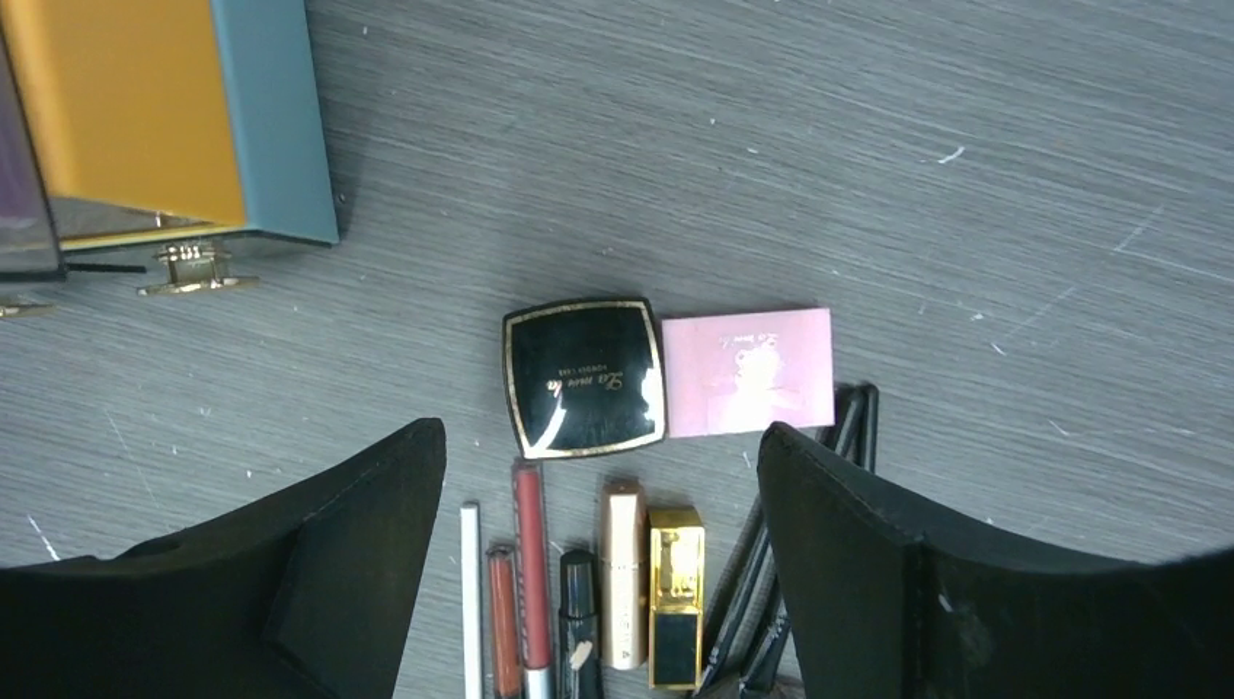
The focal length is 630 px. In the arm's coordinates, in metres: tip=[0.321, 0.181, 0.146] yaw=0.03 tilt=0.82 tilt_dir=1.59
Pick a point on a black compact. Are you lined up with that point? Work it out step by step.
Black compact: at (584, 370)
Spot straight below the gripper: (597, 387)
Error right in the picture: about -0.005 m
Error up in the picture: about 0.007 m
Picture right, in the arm's axes = (cos(yaw), sin(yaw)) = (cos(0.03), sin(0.03)) = (1.000, 0.030)
Picture up, in the arm's axes = (-sin(yaw), cos(yaw)) = (-0.030, 1.000)
Move = error right * picture right + error up * picture up = -0.005 * (1.000, 0.030) + 0.007 * (-0.030, 1.000) = (-0.005, 0.007) m
Goal = tip + move = (0.321, 0.181) + (-0.005, 0.007) = (0.316, 0.188) m
Length of the move = sqrt((-0.005)^2 + 0.007^2) = 0.009 m
Lined up (within 0.02 m)? 0.009 < 0.02, so yes
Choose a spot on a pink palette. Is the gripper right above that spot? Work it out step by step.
Pink palette: at (747, 363)
Spot straight below the gripper: (597, 387)
Error right in the picture: about 0.065 m
Error up in the picture: about 0.009 m
Picture right, in the arm's axes = (cos(yaw), sin(yaw)) = (cos(0.03), sin(0.03)) = (1.000, 0.030)
Picture up, in the arm's axes = (-sin(yaw), cos(yaw)) = (-0.030, 1.000)
Move = error right * picture right + error up * picture up = 0.065 * (1.000, 0.030) + 0.009 * (-0.030, 1.000) = (0.065, 0.011) m
Goal = tip + move = (0.321, 0.181) + (0.065, 0.011) = (0.386, 0.192) m
Length of the move = sqrt(0.065^2 + 0.011^2) = 0.066 m
Lined up (within 0.02 m)? 0.066 >= 0.02, so no
